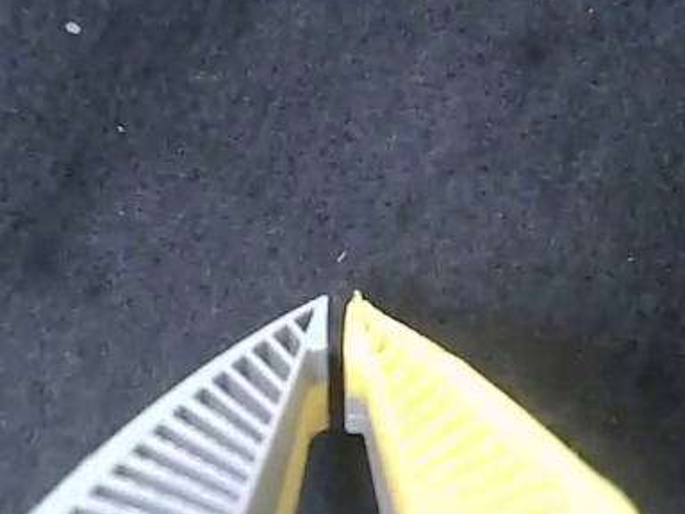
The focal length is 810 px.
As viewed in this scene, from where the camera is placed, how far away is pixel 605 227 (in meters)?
0.13

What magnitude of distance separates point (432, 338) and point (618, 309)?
3.1 centimetres

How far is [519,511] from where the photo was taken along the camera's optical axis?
0.279ft

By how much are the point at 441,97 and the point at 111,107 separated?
5.8cm

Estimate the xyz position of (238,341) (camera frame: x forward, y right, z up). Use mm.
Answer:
(138, -17, -14)

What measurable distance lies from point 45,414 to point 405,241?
2.69 inches

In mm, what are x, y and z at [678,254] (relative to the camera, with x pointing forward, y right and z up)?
(130, 55, 0)

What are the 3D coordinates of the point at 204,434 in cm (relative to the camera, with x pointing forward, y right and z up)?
(10.1, -1.7, -2.1)

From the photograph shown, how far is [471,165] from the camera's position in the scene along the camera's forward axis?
5.31 inches

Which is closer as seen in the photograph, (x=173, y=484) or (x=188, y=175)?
(x=173, y=484)

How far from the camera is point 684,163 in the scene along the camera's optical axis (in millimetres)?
130

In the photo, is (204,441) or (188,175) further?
(188,175)

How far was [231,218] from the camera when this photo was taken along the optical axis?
0.14 meters

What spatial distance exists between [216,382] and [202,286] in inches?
1.31

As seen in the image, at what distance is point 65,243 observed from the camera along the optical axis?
14.4cm

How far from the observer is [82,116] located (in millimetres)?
145

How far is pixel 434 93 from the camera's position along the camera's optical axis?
136 millimetres

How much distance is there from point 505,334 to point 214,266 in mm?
50

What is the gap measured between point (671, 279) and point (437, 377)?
1.92 inches

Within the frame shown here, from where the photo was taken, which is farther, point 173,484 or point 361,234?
point 361,234

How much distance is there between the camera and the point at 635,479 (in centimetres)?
13.0
